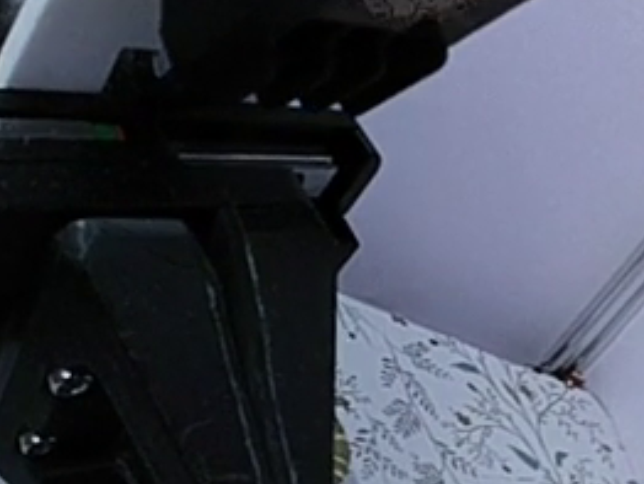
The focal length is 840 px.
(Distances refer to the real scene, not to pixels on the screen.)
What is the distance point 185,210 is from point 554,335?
747 mm

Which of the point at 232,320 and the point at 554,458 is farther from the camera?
the point at 554,458

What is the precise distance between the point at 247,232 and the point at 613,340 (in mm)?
730

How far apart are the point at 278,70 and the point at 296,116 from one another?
0.187ft

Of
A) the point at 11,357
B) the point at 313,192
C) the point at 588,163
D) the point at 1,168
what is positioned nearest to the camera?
the point at 1,168

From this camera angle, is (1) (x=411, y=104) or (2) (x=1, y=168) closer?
(2) (x=1, y=168)

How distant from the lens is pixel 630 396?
737 millimetres

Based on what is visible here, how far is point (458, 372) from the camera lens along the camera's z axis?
2.222 ft

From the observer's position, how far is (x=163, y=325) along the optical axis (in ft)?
0.377

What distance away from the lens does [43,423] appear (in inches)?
5.17

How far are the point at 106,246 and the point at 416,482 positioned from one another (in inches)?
18.32

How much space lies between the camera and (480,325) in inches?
31.79

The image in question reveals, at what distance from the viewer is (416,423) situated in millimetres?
590

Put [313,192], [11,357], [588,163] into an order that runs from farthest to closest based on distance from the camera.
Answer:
1. [588,163]
2. [313,192]
3. [11,357]

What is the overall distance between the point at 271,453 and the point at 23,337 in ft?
0.143

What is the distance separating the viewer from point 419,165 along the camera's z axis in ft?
2.299

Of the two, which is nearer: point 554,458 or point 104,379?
point 104,379

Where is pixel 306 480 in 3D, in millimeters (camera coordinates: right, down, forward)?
(-2, 35, 119)

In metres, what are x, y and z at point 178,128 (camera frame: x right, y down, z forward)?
(-0.024, -0.019, 0.139)

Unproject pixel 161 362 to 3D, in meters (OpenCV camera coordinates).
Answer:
(-0.022, 0.017, 0.113)

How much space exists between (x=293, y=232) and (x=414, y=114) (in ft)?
1.821

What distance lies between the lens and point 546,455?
64.6cm

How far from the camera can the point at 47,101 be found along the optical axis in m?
0.126
